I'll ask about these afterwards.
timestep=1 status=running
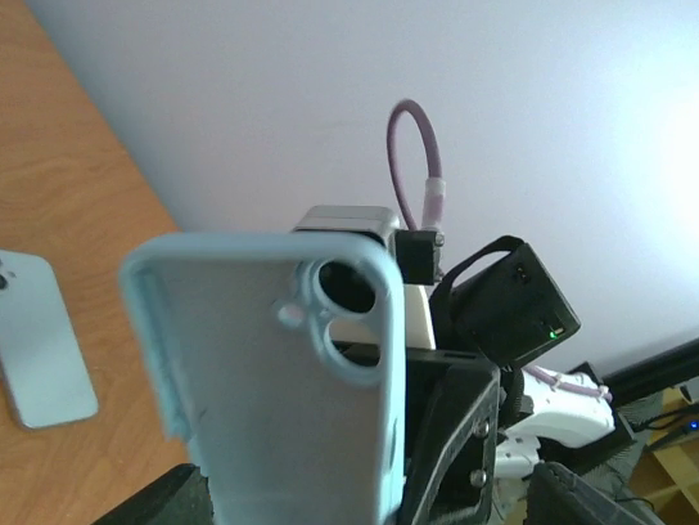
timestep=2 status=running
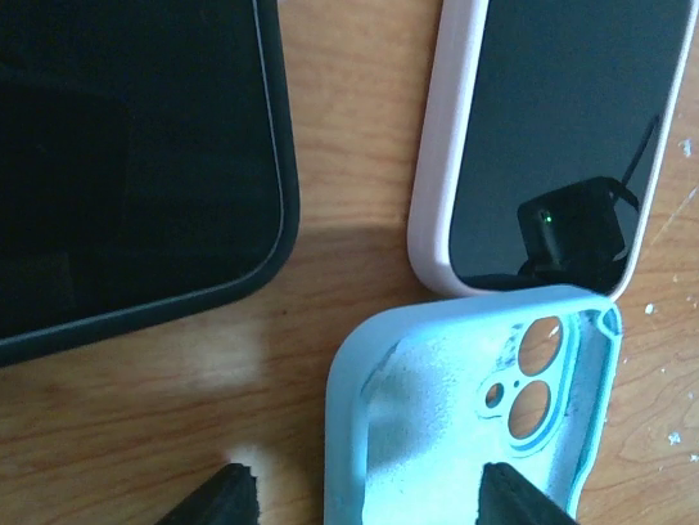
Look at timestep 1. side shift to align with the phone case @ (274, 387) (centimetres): left 2.5
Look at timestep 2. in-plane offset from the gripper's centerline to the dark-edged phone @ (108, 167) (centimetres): left 3.4, up 6.1
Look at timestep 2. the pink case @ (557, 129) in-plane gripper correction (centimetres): right 4.2, up 6.1
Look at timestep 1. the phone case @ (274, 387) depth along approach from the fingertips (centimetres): 4.0
